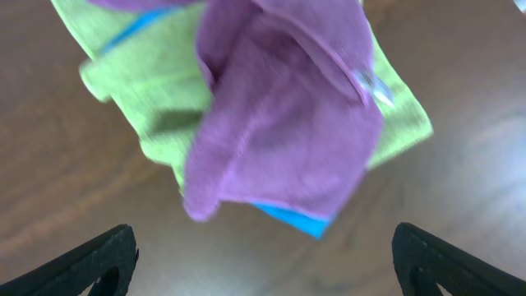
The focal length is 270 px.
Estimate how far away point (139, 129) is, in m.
0.26
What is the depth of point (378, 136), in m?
0.26
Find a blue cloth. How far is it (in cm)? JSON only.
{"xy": [313, 226], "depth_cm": 27.0}
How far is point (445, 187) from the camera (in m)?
0.29
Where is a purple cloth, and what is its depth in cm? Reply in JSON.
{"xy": [288, 136], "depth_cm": 23.5}
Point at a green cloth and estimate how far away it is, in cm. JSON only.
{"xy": [145, 74], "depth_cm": 24.7}
